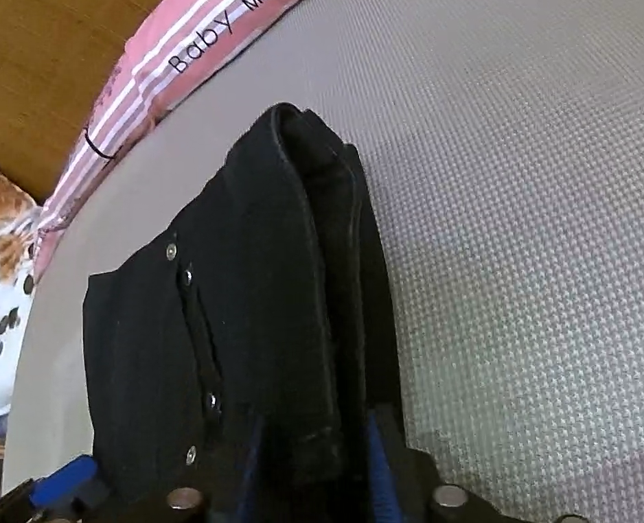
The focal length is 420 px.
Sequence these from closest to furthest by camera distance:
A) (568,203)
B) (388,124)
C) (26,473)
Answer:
(568,203) → (388,124) → (26,473)

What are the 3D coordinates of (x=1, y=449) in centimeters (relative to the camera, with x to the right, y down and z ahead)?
(-81.0, 44.8, 76.0)

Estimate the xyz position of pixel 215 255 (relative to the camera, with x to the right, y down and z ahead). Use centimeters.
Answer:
(-4.4, -0.3, 17.3)

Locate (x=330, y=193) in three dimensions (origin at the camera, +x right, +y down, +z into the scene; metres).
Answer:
(0.003, -0.026, 0.157)

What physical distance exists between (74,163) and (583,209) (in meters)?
0.638

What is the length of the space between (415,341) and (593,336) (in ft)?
0.221

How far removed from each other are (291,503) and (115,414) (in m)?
0.173

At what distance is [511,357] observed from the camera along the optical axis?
12.9 cm

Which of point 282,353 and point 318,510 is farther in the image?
point 282,353

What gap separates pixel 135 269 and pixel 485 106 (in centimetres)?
21.8

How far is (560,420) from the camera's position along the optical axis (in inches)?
4.30

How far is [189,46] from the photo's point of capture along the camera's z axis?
15.89 inches

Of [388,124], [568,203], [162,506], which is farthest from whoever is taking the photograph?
[388,124]

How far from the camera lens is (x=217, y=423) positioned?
0.160 m

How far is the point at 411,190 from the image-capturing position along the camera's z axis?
0.623 feet

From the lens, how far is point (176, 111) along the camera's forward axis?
0.475m

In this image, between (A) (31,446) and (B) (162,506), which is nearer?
(B) (162,506)

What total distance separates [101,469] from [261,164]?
0.776ft

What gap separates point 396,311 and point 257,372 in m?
0.062

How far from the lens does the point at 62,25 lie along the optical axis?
1.685ft

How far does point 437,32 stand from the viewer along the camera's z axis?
22.6 cm

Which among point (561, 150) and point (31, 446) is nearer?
point (561, 150)

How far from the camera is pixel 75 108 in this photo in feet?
2.163
